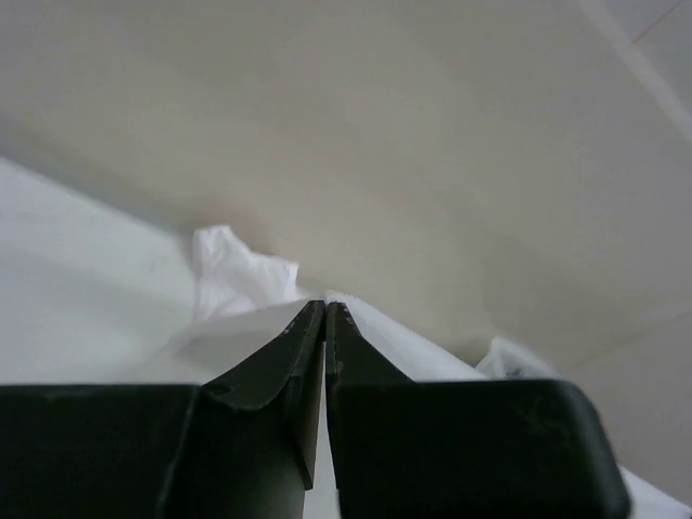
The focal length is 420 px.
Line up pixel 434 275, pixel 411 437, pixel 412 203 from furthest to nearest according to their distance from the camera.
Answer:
pixel 434 275 → pixel 412 203 → pixel 411 437

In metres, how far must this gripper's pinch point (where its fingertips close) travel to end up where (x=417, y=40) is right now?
0.397

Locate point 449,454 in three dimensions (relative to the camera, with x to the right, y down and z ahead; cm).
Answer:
(0.8, 1.4, 3.1)

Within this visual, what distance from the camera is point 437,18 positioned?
0.427 m

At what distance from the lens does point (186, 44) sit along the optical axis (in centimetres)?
45.1

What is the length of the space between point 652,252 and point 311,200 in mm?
542

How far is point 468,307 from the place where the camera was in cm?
76.6

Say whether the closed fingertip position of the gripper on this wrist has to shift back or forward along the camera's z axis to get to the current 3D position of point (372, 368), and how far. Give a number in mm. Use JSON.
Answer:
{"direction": "back", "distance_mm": 63}

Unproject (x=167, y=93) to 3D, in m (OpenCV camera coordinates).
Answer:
(-0.200, -0.201, 0.490)

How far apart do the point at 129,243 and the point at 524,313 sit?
67.3cm

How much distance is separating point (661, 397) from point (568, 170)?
515 millimetres

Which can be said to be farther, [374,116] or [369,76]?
[374,116]

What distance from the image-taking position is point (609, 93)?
1.573ft

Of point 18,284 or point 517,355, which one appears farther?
point 517,355

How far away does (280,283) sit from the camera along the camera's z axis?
0.694m

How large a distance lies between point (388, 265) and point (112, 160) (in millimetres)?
427

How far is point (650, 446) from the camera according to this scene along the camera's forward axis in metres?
0.752

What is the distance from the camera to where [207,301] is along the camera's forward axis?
1.948ft

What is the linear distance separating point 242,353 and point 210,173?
0.814 ft

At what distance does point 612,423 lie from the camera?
0.817 meters

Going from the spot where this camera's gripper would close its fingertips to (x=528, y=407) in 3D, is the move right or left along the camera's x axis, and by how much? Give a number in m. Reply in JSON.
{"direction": "right", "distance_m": 0.020}

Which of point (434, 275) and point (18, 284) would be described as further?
point (434, 275)

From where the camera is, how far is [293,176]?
22.32 inches

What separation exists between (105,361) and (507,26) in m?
0.559

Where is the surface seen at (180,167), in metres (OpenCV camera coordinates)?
(-0.211, -0.131, 0.560)

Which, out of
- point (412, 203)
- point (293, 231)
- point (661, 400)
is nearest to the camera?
point (412, 203)

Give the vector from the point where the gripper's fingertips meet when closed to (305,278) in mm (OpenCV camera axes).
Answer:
(-50, 5, 563)
